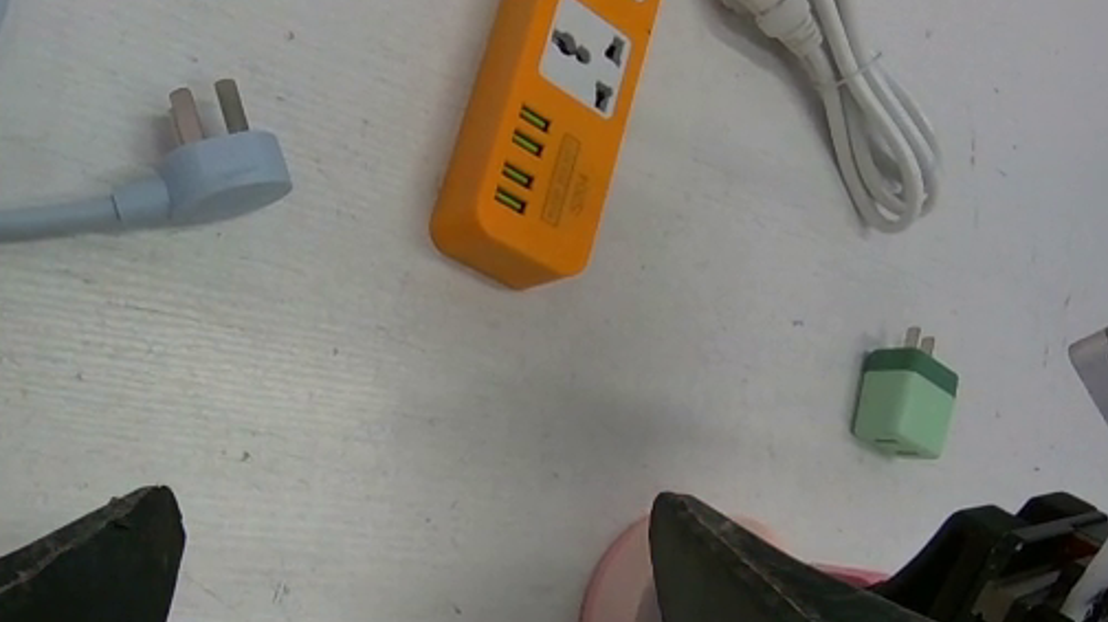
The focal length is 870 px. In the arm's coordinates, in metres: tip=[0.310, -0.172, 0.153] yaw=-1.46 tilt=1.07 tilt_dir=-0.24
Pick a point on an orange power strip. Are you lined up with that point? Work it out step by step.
Orange power strip: at (530, 174)
Spot straight below the gripper: (192, 500)
Gap right in the picture ≈ 0.100 m
Gap up in the picture ≈ 0.109 m
Picture right, in the arm's axes = (cos(yaw), sin(yaw)) = (cos(-1.46), sin(-1.46)) = (0.111, -0.994)
Picture up, in the arm's axes = (-sin(yaw), cos(yaw)) = (0.994, 0.111)
Move = gap right × picture right + gap up × picture up = 0.100 × (0.111, -0.994) + 0.109 × (0.994, 0.111) = (0.119, -0.087) m
Target = tip + move = (0.310, -0.172) + (0.119, -0.087) = (0.429, -0.259) m
Distance to move = √(0.119² + (-0.087)²) = 0.147 m
Lined up (within 0.02 m)? 0.147 ≥ 0.02, so no
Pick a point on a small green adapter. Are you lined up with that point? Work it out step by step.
Small green adapter: at (906, 405)
Spot straight below the gripper: (192, 500)
Gap right in the picture ≈ 0.321 m
Gap up in the picture ≈ 0.042 m
Picture right, in the arm's axes = (cos(yaw), sin(yaw)) = (cos(-1.46), sin(-1.46)) = (0.111, -0.994)
Picture up, in the arm's axes = (-sin(yaw), cos(yaw)) = (0.994, 0.111)
Move = gap right × picture right + gap up × picture up = 0.321 × (0.111, -0.994) + 0.042 × (0.994, 0.111) = (0.077, -0.314) m
Target = tip + move = (0.310, -0.172) + (0.077, -0.314) = (0.387, -0.486) m
Distance to move = √(0.077² + (-0.314)²) = 0.323 m
Lined up (within 0.02 m)? 0.323 ≥ 0.02, so no
